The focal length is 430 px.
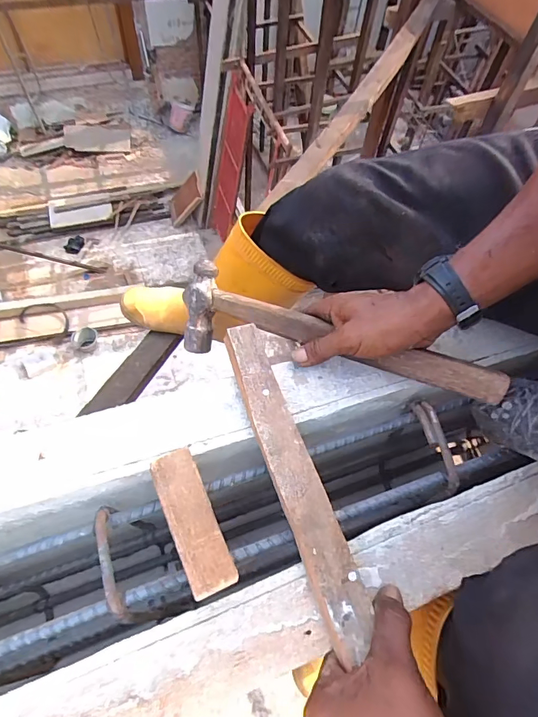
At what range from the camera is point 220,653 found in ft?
0.965

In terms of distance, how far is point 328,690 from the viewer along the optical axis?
267mm

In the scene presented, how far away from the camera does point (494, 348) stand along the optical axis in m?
0.442

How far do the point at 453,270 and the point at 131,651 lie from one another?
373mm

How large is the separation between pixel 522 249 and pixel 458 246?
0.102 m

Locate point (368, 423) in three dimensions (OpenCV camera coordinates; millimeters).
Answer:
(103, 68, 444)

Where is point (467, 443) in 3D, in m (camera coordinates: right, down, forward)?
(0.294, 0.127, 0.631)

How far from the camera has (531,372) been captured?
44.5cm

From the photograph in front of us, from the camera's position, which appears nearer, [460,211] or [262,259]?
[460,211]

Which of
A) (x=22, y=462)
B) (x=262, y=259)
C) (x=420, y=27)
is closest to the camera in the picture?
(x=22, y=462)

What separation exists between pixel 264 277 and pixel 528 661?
52.0cm

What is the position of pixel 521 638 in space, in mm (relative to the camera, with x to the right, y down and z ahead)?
(131, 146, 221)

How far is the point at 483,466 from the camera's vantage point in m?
0.387

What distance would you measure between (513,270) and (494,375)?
88mm

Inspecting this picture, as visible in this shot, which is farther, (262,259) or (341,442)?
(262,259)

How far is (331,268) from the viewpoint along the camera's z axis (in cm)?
53.6

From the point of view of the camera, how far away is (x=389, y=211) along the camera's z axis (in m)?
0.446

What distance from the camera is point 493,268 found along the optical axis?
33.7cm

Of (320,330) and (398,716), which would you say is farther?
(320,330)

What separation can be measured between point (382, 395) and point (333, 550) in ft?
0.501

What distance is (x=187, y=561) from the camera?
0.290 meters

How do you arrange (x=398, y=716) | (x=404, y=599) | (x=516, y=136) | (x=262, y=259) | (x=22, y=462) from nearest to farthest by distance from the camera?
(x=398, y=716), (x=404, y=599), (x=22, y=462), (x=516, y=136), (x=262, y=259)

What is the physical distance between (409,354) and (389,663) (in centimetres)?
23.3
